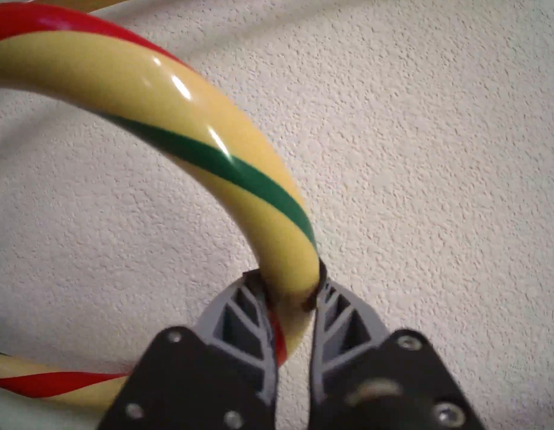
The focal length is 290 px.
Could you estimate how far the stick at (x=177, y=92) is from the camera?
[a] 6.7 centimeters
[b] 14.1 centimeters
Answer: [a]
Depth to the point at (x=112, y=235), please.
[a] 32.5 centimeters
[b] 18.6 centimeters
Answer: [b]
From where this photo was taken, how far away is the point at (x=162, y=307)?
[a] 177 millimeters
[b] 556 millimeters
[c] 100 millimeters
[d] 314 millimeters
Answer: [a]
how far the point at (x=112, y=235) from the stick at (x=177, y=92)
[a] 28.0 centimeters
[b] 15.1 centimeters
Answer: [b]
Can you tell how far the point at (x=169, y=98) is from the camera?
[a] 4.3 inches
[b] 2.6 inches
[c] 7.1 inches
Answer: [b]
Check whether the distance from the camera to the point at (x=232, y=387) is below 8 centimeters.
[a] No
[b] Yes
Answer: [b]
